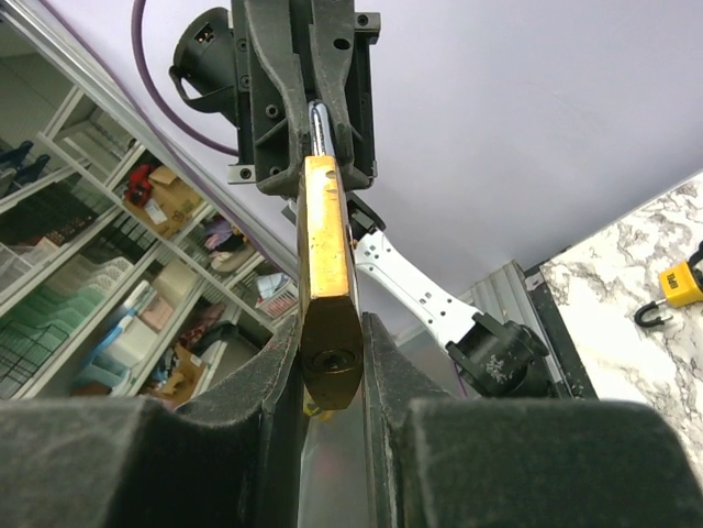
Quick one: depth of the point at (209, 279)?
That's 2.50m.

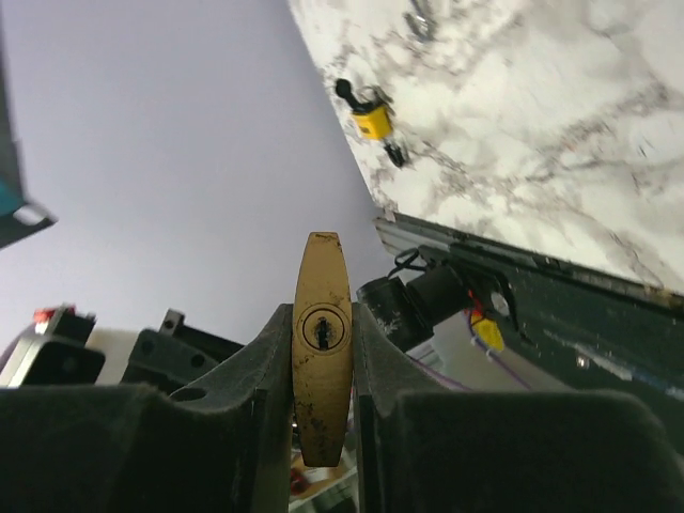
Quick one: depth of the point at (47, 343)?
That's 0.23m.

